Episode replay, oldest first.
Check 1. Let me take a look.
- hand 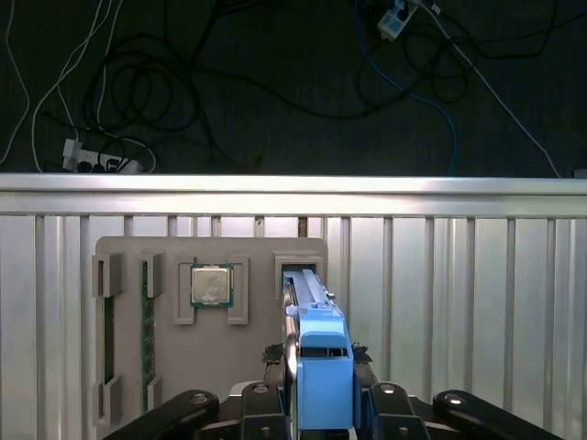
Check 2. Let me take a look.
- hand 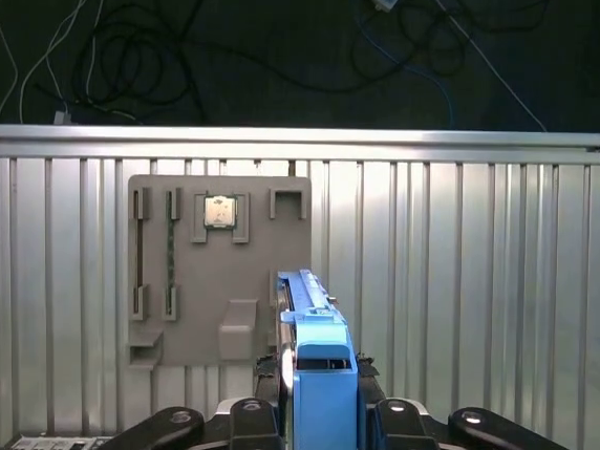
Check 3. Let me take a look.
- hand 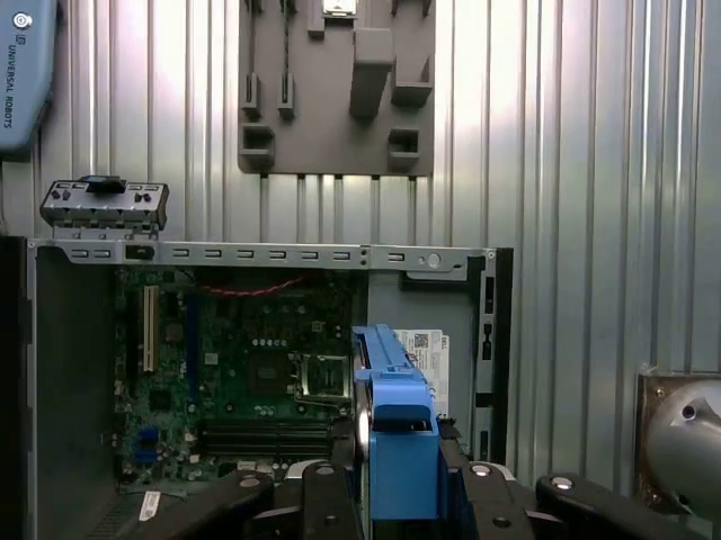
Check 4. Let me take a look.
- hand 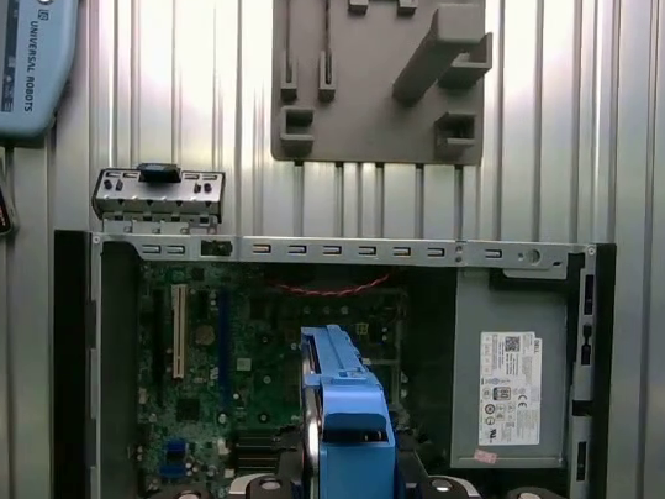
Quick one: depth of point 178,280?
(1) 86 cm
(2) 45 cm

(2)

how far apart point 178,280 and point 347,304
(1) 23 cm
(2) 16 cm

(2)

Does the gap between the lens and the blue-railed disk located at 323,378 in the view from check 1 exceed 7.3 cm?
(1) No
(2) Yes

(2)

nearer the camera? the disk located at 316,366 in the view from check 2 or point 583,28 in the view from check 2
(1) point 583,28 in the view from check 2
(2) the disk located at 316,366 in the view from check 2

(2)

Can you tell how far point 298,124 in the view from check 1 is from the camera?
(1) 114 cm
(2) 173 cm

(1)

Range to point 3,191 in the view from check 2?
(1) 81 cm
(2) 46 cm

(2)

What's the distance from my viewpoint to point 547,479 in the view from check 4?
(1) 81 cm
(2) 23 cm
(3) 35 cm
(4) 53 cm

(3)

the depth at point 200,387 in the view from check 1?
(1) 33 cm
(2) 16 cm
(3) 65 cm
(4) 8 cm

(1)

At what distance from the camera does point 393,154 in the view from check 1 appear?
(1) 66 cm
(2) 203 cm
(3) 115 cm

(3)

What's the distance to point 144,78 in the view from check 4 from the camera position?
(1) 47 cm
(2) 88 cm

(1)

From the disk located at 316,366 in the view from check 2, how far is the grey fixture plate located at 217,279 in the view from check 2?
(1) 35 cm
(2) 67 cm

(1)

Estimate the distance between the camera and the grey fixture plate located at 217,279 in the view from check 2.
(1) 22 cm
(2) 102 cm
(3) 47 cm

(3)

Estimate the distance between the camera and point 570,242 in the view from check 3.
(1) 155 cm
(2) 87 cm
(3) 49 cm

(3)

